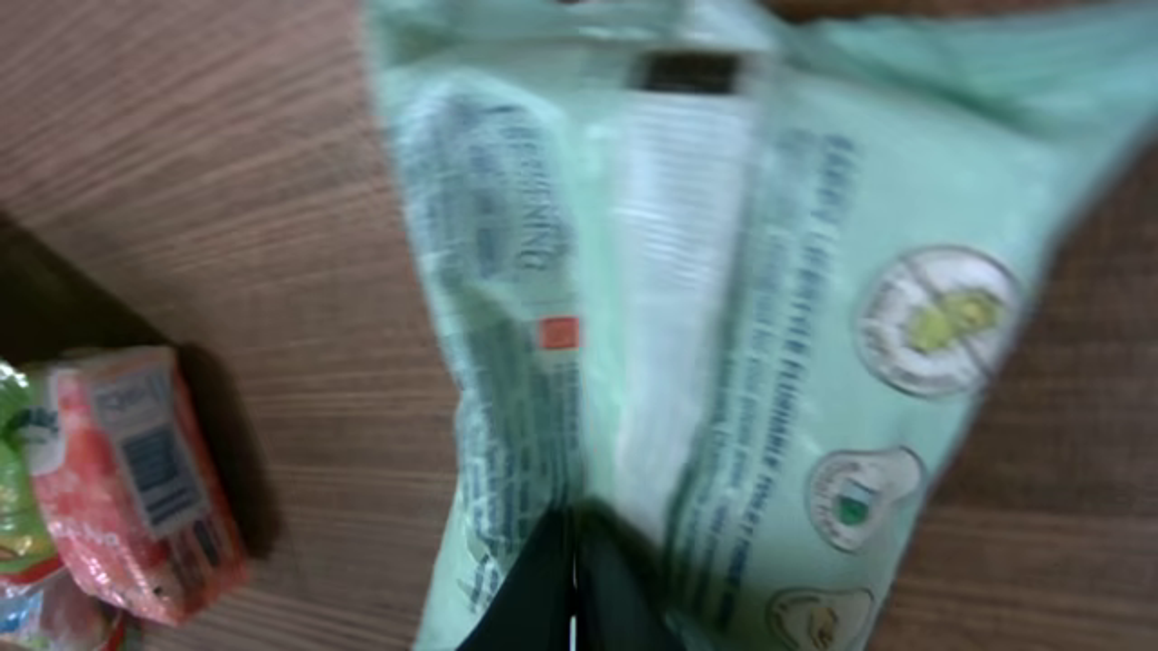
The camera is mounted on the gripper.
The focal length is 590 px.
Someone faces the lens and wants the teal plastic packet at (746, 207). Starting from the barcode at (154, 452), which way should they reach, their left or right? left
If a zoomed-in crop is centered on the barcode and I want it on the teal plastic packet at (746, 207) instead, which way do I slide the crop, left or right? right
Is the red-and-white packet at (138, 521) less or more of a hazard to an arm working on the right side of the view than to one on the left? less
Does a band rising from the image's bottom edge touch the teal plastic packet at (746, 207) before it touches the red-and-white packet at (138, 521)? no
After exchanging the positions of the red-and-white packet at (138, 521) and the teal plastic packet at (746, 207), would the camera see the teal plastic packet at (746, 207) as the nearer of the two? no
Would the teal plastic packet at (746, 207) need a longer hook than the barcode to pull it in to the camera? no
